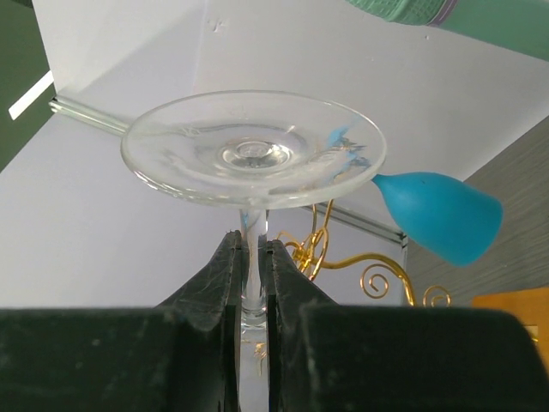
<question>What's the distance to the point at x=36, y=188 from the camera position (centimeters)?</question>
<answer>It's 76.5 cm away.</answer>
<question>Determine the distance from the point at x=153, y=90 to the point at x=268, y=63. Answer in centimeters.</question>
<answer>~27.1 cm</answer>
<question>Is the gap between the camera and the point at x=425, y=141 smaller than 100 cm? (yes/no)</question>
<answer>yes</answer>
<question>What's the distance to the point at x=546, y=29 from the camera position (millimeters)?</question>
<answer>Somewhere near 253 mm.</answer>
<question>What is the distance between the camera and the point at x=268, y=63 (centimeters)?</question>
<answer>That's 68.0 cm.</answer>
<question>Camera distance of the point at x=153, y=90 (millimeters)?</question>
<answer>Close to 785 mm.</answer>
